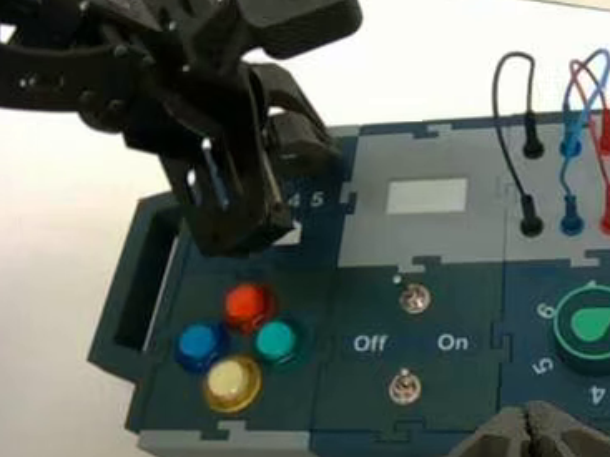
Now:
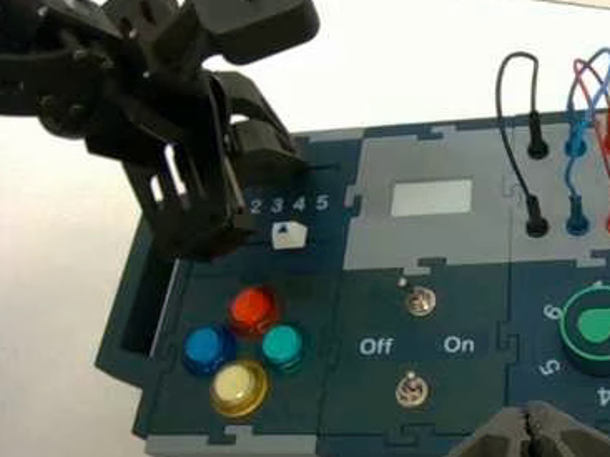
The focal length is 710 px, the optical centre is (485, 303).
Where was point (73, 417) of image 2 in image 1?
[65, 412]
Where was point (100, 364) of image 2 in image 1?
[93, 359]
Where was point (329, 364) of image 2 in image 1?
[323, 361]
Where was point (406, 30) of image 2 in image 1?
[402, 28]
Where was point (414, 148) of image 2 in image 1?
[410, 146]
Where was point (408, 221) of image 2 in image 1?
[403, 219]
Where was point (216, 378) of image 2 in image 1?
[210, 373]
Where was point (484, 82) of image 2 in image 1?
[481, 81]
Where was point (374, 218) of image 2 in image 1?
[369, 215]
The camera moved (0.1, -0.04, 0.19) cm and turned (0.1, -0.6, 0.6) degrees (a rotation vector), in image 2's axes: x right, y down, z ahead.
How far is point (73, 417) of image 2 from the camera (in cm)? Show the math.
Same point in image 1: (65, 412)
Lens distortion: small
Corrected for the turn = (65, 412) rotated by (-0.1, 0.6, -0.6) degrees = (76, 417)
Shift in x = 76 − 73 = 3 px, too small to triangulate
Estimated depth ≈ 50.3 cm
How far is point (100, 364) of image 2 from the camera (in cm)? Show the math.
Same point in image 1: (93, 359)
Lens distortion: small
Corrected for the turn = (93, 359) rotated by (-0.1, 0.6, -0.6) degrees = (103, 364)
Shift in x = 103 − 100 = 3 px, too small to triangulate
Estimated depth ≈ 41.9 cm
